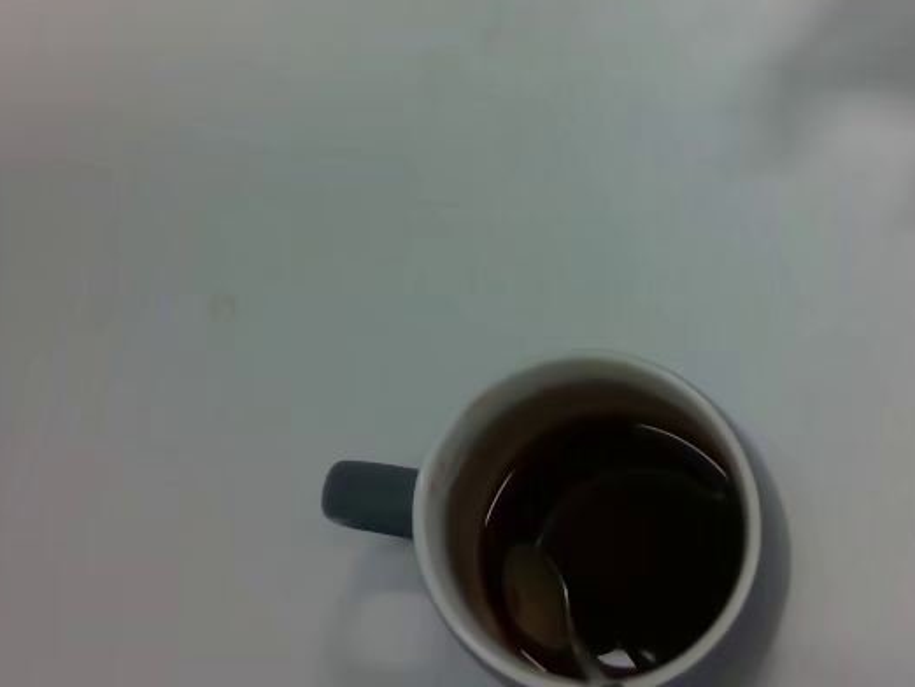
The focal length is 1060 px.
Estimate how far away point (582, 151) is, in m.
0.37
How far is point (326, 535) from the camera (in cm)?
35.5
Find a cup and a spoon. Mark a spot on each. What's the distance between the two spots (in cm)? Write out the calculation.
Cup: pixel (400, 510), depth: about 33.8 cm
Spoon: pixel (537, 598), depth: about 31.1 cm
Gap across the image: about 4.4 cm
Depth gap = 33.8 - 31.1 = 2.7 cm
Straight-line distance = sqrt(gap across the image^2 + depth gap^2) = sqrt(4.4^2 + 2.7^2) = 5.2 cm
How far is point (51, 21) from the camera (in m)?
0.47
